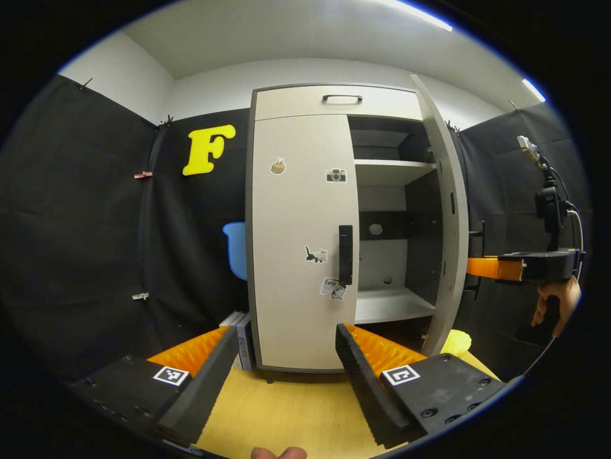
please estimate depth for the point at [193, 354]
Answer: ~8.5 centimetres
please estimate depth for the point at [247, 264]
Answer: ~48.3 centimetres
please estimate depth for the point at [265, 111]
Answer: ~49.8 centimetres
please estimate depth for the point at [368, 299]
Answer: ~63.9 centimetres
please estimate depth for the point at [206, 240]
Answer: ~90.4 centimetres
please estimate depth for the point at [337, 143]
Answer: ~47.6 centimetres
